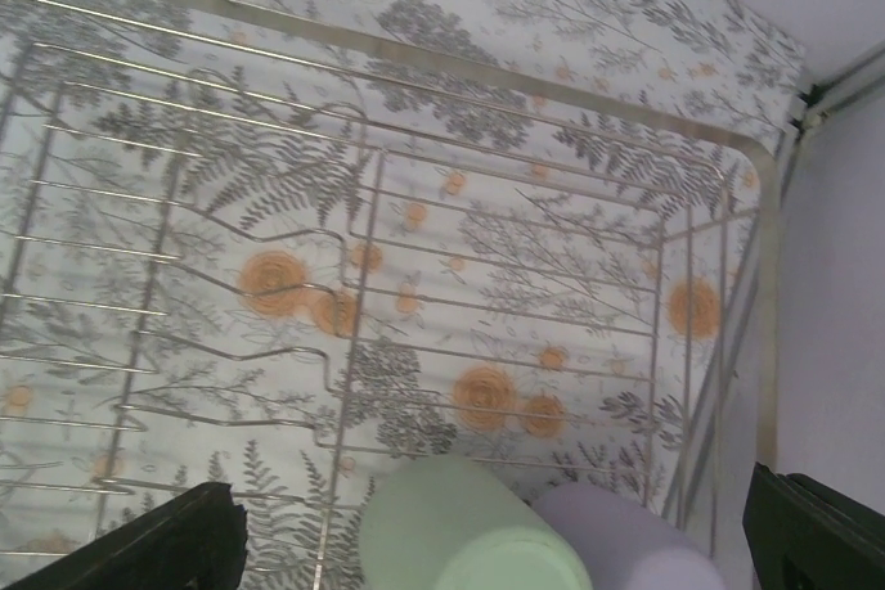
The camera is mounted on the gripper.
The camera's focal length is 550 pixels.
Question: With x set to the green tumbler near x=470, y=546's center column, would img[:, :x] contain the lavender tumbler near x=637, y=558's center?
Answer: no

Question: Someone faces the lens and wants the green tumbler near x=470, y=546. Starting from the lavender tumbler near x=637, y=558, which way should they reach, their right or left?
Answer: right

